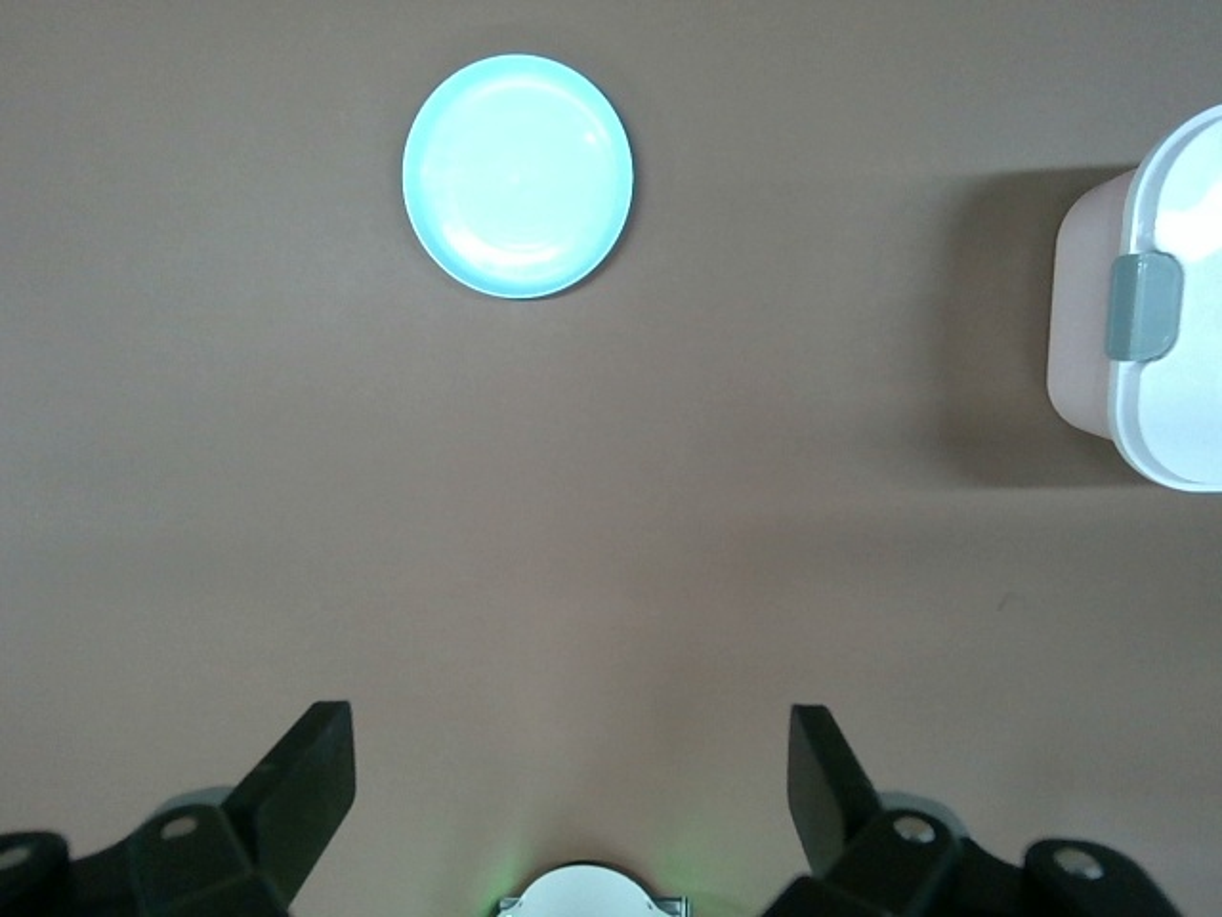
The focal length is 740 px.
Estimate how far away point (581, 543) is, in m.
0.658
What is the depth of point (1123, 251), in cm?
45.8
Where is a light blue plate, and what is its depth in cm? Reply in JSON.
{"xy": [518, 176], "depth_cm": 59.8}
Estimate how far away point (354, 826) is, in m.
0.720
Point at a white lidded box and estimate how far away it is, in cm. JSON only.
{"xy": [1148, 323], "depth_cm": 45.3}
